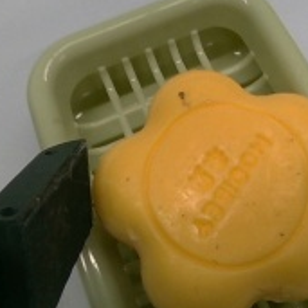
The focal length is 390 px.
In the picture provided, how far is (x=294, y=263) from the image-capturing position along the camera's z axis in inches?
3.25

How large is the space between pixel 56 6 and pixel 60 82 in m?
0.061

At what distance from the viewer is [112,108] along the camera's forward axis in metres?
0.138

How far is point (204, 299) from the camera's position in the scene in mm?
83

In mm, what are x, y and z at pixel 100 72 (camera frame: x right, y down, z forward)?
(-18, -28, 135)

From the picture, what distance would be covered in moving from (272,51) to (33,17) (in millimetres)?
106

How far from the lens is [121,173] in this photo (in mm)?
87

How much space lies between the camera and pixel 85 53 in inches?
5.06

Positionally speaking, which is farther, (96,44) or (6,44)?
(6,44)

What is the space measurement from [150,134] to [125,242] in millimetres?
23

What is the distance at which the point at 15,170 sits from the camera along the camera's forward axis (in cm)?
14.9

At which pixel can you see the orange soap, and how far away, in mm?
(224, 204), 86 mm

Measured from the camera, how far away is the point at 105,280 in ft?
0.339

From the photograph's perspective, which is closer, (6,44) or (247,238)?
(247,238)

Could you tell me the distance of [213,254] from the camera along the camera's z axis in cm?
8.4

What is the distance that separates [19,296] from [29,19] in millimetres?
135

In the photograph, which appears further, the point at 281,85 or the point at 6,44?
the point at 6,44

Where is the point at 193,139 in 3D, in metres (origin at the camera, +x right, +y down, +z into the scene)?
(0.009, -0.003, 0.091)

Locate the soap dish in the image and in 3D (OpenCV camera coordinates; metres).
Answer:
(71,79), at (-0.027, -0.025, 0.131)
